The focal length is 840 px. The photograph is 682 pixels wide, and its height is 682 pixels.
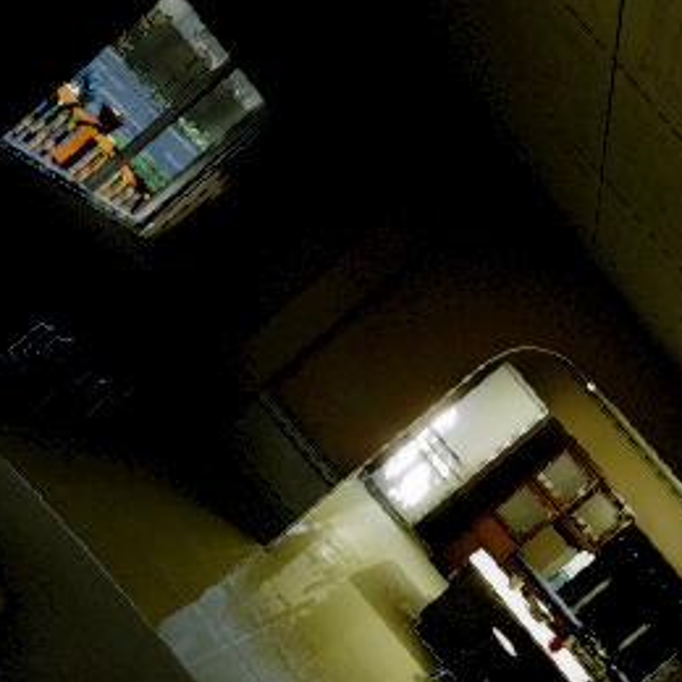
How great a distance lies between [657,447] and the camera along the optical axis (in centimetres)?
514

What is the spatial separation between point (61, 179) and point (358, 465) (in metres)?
2.30

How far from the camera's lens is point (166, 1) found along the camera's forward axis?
43629 millimetres

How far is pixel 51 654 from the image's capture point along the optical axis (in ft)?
5.88

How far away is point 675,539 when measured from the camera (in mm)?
9522

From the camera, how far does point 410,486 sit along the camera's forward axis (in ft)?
31.9

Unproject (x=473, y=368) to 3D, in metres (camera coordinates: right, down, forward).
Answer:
(0.89, 0.20, 5.55)

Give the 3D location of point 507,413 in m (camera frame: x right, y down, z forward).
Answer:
(1.95, 0.85, 9.57)

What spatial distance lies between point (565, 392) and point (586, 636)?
302 centimetres

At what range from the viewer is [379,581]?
7284mm

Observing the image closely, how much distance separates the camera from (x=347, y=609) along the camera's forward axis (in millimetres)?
6036

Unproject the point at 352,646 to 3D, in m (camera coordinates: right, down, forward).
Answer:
(0.08, 2.07, 5.55)

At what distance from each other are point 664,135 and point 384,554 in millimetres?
6085

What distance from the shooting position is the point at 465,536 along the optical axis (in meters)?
9.55

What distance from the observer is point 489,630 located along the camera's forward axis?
22.3 feet

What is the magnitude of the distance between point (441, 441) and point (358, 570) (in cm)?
296
